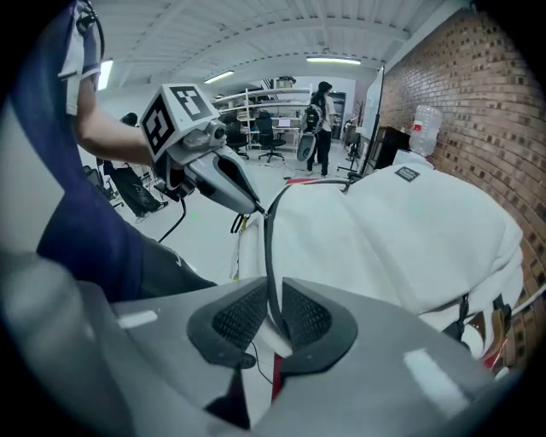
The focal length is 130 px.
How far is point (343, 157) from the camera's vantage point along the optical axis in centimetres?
330.0

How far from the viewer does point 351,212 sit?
17.2 cm

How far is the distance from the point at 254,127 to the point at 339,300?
454.0cm

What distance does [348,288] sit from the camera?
0.121 m

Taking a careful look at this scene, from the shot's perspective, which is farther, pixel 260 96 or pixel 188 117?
pixel 260 96

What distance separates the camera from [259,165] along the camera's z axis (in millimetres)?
2727

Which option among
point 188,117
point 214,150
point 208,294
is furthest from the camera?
point 214,150

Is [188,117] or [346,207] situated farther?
[346,207]

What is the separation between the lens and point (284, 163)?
2.728 m

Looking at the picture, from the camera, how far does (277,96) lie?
10.652 feet

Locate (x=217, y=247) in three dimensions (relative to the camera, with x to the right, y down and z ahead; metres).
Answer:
(-0.584, 0.323, 1.203)

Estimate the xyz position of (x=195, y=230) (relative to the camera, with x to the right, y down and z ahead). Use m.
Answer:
(-0.954, 0.181, 1.377)

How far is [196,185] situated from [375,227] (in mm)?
234

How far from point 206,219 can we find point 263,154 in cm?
220.7

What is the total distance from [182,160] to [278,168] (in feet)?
8.452

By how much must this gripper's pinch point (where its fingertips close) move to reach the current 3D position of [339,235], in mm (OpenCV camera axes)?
(88, -26, 47)

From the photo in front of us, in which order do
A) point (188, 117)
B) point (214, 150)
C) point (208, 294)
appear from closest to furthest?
1. point (208, 294)
2. point (188, 117)
3. point (214, 150)

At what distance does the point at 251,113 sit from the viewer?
334.3 cm

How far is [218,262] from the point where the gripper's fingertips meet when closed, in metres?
1.168

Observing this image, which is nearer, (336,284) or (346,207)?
(336,284)

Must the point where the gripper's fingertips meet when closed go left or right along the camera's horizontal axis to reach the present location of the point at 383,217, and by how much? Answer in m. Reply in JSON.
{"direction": "right", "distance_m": 0.150}

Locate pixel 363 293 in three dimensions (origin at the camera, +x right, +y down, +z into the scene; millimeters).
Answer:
(99, 89, 117)

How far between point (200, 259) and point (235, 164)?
1.233 m

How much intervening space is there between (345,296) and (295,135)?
3.624m

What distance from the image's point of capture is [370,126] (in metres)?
1.160

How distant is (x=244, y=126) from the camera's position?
3.471m

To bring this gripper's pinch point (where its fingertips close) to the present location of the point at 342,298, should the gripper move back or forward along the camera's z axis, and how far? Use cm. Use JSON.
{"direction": "back", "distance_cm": 4.3}
